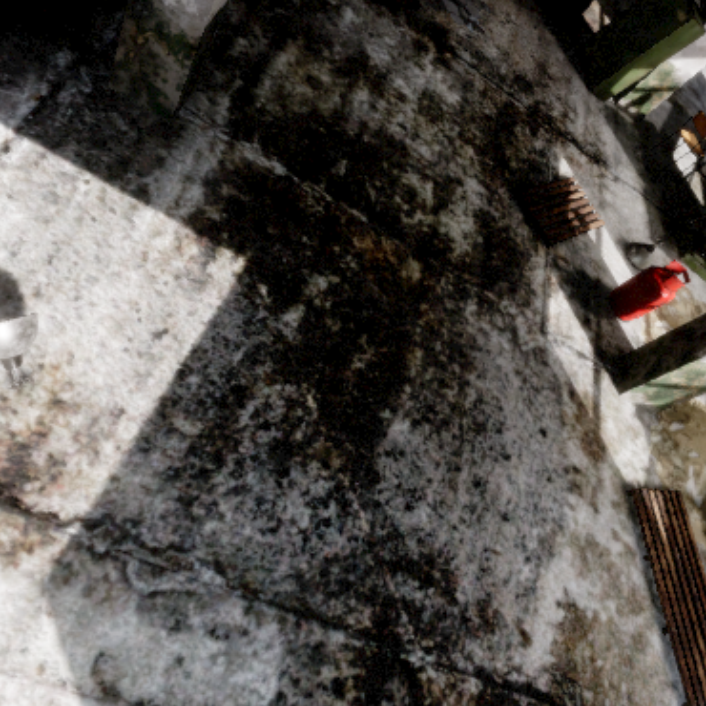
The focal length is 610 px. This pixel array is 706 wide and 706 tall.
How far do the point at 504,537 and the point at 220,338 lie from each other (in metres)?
2.92

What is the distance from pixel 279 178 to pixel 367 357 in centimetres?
189

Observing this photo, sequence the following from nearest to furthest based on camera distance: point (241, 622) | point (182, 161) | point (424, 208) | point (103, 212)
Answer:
point (241, 622) < point (103, 212) < point (182, 161) < point (424, 208)

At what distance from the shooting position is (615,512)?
6.02 meters

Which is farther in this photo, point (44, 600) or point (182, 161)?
point (182, 161)

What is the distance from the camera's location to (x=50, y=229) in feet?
14.7

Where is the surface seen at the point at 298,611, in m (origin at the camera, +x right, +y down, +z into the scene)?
(-0.35, 1.74, 4.17)

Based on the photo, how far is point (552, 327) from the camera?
6767 mm

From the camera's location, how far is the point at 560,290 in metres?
7.13

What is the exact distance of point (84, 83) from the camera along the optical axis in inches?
202

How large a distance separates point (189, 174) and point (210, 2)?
1355 millimetres

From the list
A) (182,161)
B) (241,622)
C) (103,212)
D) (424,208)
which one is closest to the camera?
(241,622)

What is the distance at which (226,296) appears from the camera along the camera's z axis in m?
4.92

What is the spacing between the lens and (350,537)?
4566mm

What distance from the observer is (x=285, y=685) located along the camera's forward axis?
3.94 m

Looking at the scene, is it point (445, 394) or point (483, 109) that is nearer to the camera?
point (445, 394)

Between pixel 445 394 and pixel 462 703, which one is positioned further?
pixel 445 394

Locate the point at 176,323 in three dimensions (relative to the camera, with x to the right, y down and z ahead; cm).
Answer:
(-129, -22, 463)

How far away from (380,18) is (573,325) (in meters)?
4.58

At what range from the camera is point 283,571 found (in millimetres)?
4233

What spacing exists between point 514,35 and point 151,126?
6.65 metres

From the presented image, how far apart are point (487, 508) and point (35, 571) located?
3407mm

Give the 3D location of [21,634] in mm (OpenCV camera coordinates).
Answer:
(-1765, 1512, 3448)
